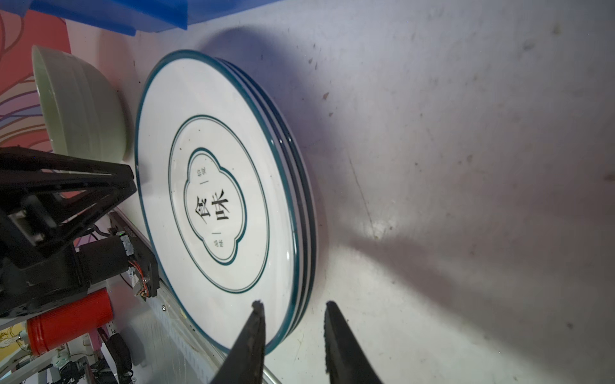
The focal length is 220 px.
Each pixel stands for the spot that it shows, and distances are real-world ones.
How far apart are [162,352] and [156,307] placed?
0.096 metres

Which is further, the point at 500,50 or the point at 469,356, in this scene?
the point at 469,356

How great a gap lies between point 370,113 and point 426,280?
0.253 ft

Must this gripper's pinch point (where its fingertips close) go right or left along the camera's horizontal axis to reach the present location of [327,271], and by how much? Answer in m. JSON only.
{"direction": "right", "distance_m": 0.021}

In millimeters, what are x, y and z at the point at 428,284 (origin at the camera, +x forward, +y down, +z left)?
(100, 41, -62)

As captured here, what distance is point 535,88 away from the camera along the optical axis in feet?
0.223

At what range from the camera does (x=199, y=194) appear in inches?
6.97

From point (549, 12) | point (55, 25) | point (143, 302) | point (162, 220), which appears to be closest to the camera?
point (549, 12)

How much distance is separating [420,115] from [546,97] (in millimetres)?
34

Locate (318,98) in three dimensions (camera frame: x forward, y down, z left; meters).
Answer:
(0.113, -0.046, -0.012)

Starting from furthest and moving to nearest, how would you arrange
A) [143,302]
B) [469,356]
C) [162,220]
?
1. [143,302]
2. [162,220]
3. [469,356]

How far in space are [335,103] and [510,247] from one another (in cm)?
9.0

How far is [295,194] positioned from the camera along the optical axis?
0.095 m

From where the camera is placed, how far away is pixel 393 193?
100 mm

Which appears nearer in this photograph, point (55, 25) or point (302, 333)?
point (302, 333)

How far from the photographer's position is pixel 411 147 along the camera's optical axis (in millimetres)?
92

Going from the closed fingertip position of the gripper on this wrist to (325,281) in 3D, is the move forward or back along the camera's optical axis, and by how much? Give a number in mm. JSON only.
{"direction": "forward", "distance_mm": 42}

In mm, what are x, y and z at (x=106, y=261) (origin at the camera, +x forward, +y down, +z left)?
(344, 106, 302)

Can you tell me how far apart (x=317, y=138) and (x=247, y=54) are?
74 mm

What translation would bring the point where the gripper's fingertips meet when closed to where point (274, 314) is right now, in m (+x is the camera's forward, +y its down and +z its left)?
(0.030, 0.016, 0.011)

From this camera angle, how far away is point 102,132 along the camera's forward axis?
10.38 inches

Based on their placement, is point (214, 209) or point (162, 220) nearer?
point (214, 209)

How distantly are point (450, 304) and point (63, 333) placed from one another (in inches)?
34.60

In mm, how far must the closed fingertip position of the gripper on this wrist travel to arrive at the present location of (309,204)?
46

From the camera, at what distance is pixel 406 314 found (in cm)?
10.9

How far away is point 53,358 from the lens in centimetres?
87.2

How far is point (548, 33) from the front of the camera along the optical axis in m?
0.065
